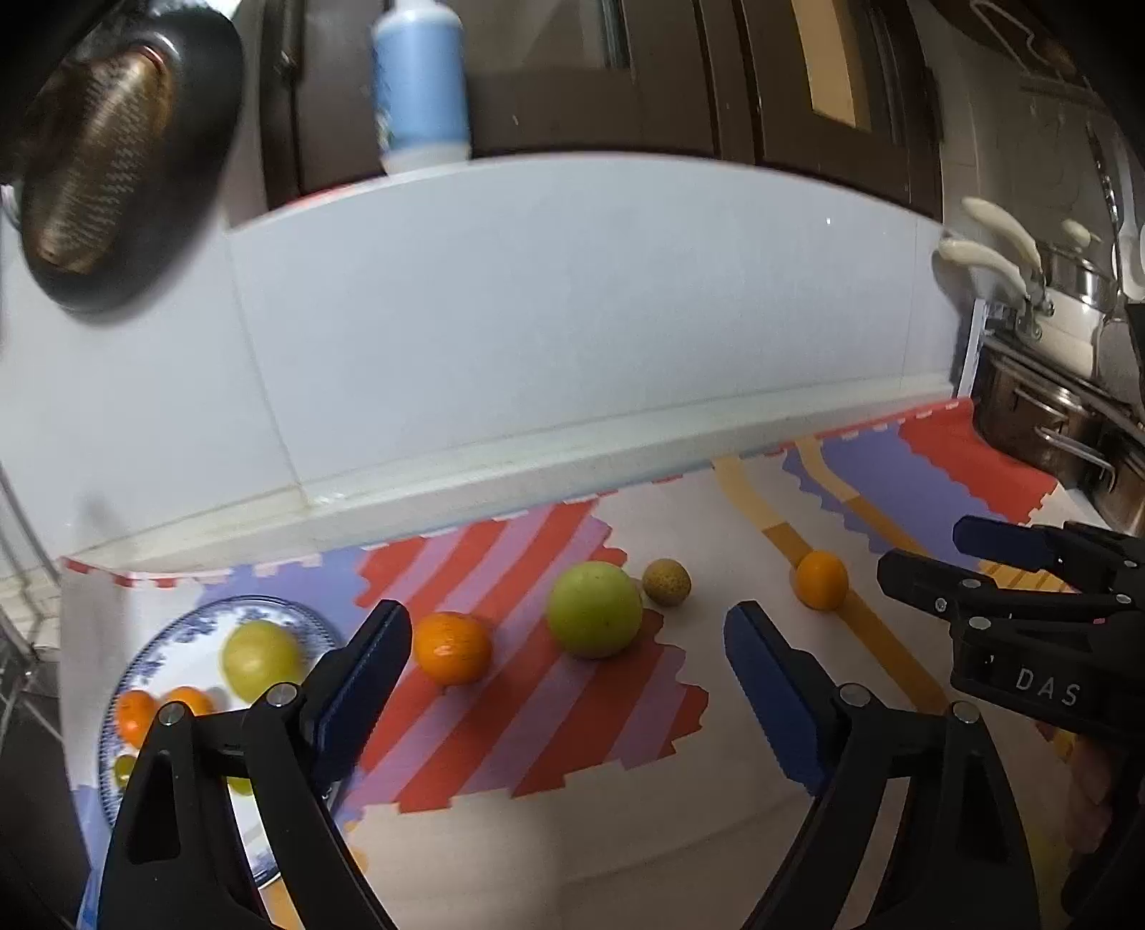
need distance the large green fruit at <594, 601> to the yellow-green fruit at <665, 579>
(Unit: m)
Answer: 0.05 m.
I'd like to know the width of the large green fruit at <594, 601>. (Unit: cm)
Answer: 5 cm.
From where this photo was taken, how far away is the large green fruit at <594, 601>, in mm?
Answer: 205 mm.
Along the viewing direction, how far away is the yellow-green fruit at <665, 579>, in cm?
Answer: 23 cm.
